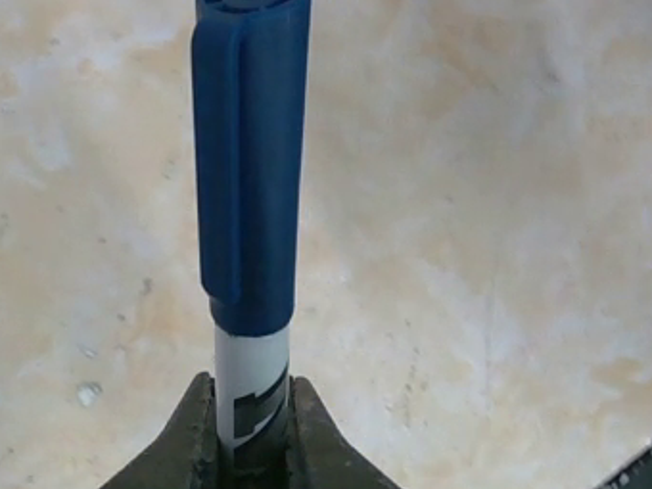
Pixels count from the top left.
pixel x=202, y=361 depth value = 27.5cm.
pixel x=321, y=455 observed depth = 10.0cm.
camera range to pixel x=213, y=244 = 9.3cm.
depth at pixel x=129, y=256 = 26.3cm.
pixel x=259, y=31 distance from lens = 7.7cm.
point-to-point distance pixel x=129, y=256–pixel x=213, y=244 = 18.0cm.
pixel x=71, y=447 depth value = 25.5cm.
